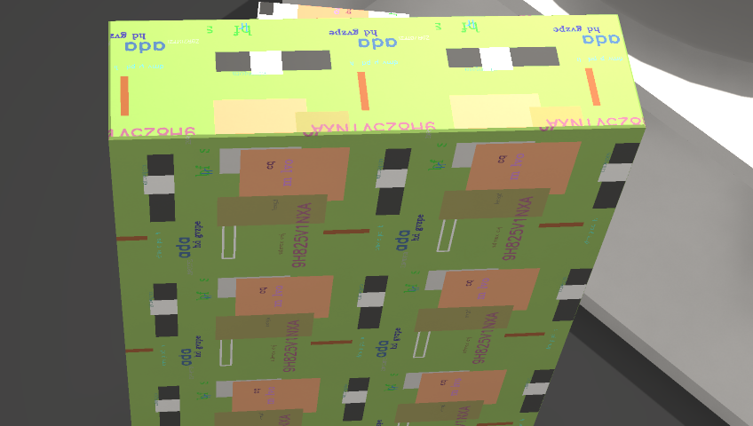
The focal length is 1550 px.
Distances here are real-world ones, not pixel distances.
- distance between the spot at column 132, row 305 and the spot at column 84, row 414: 21 centimetres
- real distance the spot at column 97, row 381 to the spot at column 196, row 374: 17 centimetres
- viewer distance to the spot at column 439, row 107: 53 centimetres
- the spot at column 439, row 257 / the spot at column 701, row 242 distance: 32 centimetres
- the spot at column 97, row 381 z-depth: 80 centimetres
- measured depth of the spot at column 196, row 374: 64 centimetres
